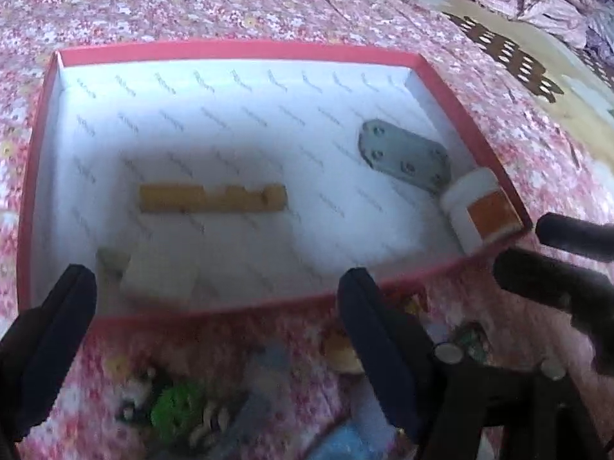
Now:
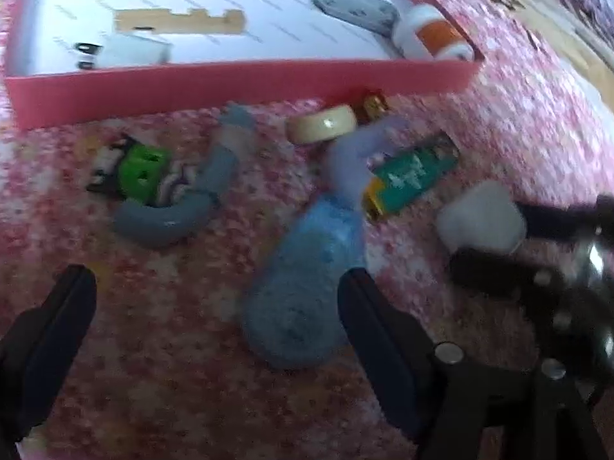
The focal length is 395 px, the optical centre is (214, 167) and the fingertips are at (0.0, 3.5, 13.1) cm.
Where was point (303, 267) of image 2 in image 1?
out of view
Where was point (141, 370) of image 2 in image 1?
out of view
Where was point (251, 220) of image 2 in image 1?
[276, 446]
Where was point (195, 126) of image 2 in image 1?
[228, 345]
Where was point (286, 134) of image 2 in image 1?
[320, 347]
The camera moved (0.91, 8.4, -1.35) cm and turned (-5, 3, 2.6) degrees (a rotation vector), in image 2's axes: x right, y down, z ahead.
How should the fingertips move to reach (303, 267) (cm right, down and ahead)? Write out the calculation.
Same point in image 1: out of view, so can't triangulate
Estimated depth: about 14.1 cm
Right of the camera: about 3.3 cm
Down from the camera: about 3.7 cm
From the fingertips = (right, down, depth) - fingertips = (3.3, 3.7, 14.1) - (0.0, 3.5, 13.1) = (3.3, 0.2, 1.0) cm
Would closing now pinch that exact spot? maybe
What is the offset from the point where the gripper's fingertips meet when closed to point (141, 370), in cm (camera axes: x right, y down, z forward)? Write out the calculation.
Same point in image 1: out of view, so can't triangulate
Estimated depth: about 12.3 cm
Right of the camera: about -2.5 cm
Down from the camera: about 7.1 cm
From the fingertips = (right, down, depth) - fingertips = (-2.5, 7.1, 12.3) - (0.0, 3.5, 13.1) = (-2.5, 3.6, -0.8) cm
Would closing now pinch that exact spot? no
